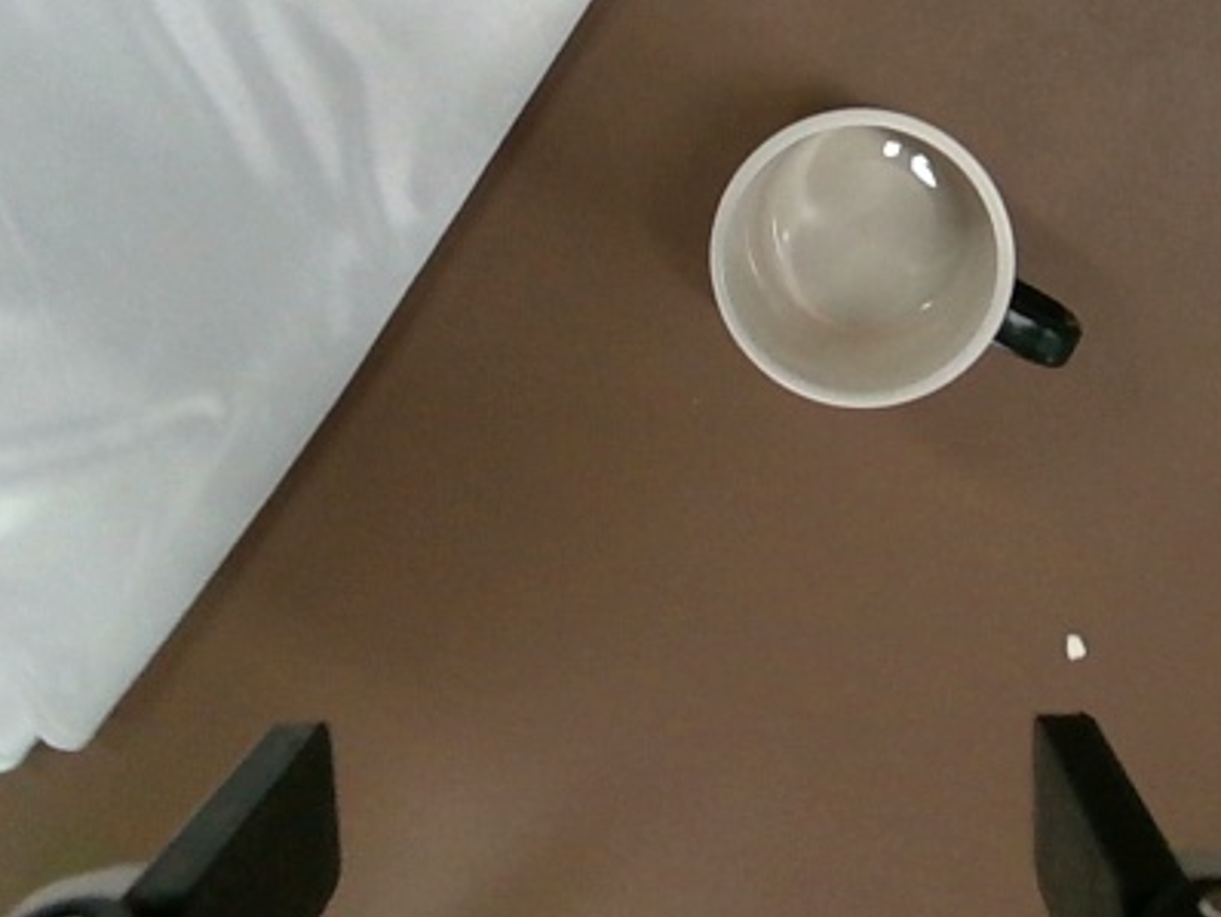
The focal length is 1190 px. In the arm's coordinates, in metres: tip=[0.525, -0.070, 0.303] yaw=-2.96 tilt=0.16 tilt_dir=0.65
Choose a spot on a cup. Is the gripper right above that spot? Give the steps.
Cup: pixel (863, 249)
Going straight down, the gripper lands at: (841, 310)
Gap right in the image ≈ 0.007 m
Gap up in the image ≈ 0.024 m
Image right, in the arm's axes = (cos(yaw), sin(yaw)) = (cos(-2.96), sin(-2.96)) = (-0.984, -0.181)
Image up, in the arm's axes = (-sin(yaw), cos(yaw)) = (0.181, -0.984)
Move = gap right × image right + gap up × image up = 0.007 × (-0.984, -0.181) + 0.024 × (0.181, -0.984) = (-0.003, -0.025) m
Goal = tip + move = (0.525, -0.070) + (-0.003, -0.025) = (0.522, -0.095) m
Length of the move = √((-0.003)² + (-0.025)²) = 0.025 m
Lined up (within 0.02 m)? 0.025 ≥ 0.02, so no
